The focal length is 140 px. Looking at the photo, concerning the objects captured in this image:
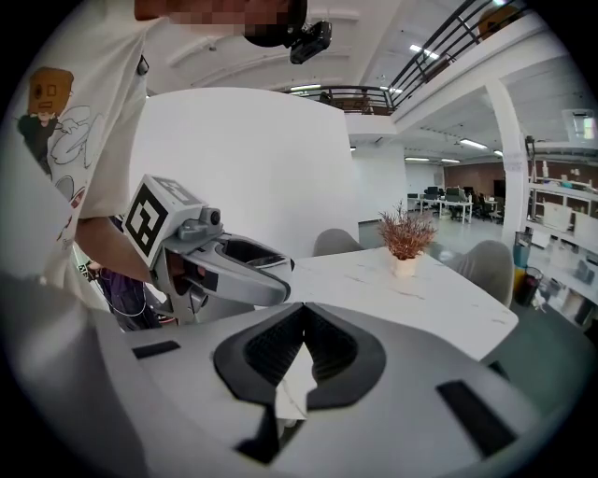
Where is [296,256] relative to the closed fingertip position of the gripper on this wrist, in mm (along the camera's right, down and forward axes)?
(-49, 164, 1380)

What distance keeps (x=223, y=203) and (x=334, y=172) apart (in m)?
1.144

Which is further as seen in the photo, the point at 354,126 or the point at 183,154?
the point at 354,126

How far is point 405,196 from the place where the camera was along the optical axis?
3.952 metres

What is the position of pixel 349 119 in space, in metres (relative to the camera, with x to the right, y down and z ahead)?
(1.074, -2.602, 2.545)

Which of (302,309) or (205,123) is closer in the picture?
(302,309)

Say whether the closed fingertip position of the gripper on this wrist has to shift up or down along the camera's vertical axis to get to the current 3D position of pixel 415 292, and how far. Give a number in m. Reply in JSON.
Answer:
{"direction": "down", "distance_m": 0.134}

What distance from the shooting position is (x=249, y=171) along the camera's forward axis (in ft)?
3.966

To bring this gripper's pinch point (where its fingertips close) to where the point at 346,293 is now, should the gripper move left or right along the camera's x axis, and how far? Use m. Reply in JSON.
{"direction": "right", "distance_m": 0.164}

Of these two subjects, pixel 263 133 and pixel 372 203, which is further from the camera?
pixel 372 203

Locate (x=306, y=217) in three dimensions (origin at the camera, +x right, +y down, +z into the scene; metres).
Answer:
(0.051, -0.183, 1.425)

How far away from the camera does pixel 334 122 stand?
127.7 cm

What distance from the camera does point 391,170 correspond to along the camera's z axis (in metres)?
3.818

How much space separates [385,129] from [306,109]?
2.582 meters

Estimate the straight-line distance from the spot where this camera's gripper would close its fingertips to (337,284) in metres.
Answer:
0.469

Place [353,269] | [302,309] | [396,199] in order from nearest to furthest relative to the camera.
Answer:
[302,309] < [353,269] < [396,199]

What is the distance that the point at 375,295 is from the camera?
0.421 m

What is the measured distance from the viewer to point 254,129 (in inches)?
44.33

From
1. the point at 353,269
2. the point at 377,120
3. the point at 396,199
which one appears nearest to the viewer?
the point at 353,269

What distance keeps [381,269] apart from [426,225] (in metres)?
0.256

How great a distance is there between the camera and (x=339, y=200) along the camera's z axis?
1.468 metres

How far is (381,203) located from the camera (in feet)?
13.418

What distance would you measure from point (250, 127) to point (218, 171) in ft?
1.728

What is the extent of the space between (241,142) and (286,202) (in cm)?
72.7

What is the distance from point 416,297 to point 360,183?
4341 millimetres

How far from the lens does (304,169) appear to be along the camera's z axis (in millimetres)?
1317

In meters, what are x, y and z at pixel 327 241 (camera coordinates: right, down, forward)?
(0.199, 0.042, 1.084)
